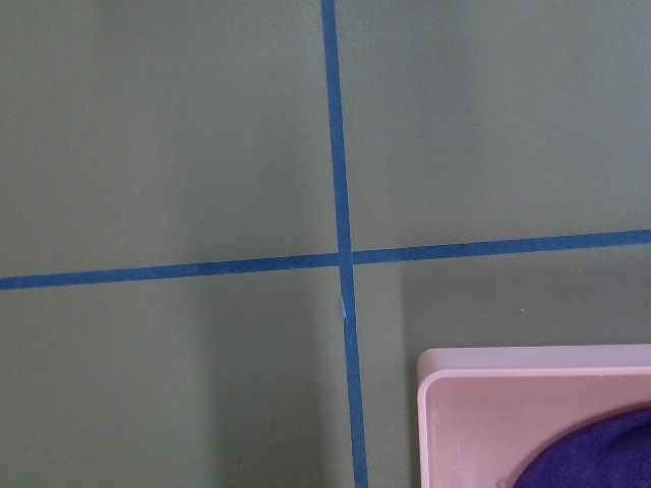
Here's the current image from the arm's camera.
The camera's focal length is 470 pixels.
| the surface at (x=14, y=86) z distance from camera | 38.3 cm |
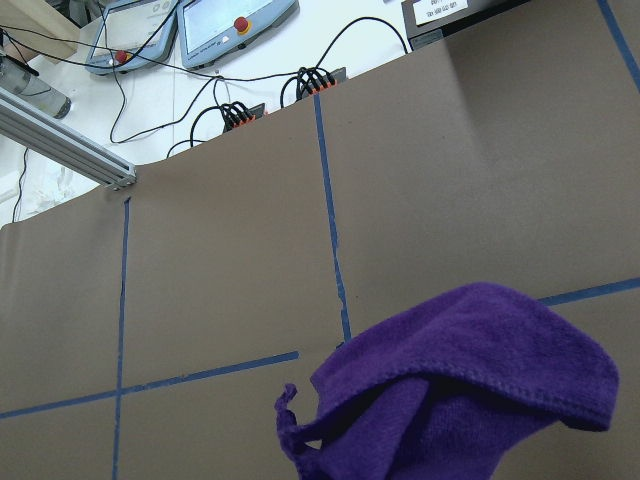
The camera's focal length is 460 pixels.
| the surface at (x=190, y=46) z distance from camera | 113.2 cm |
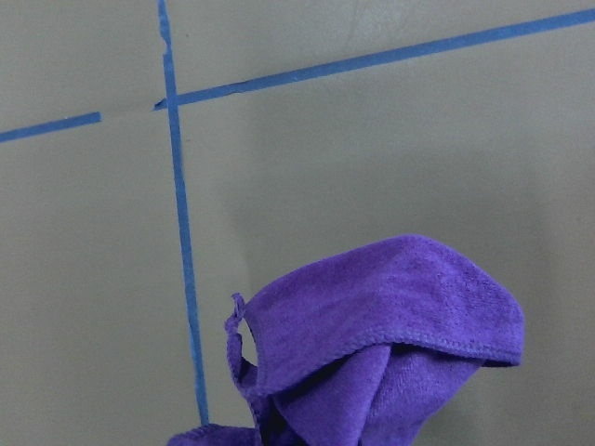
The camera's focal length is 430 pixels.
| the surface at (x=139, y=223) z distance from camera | 38.8 cm |
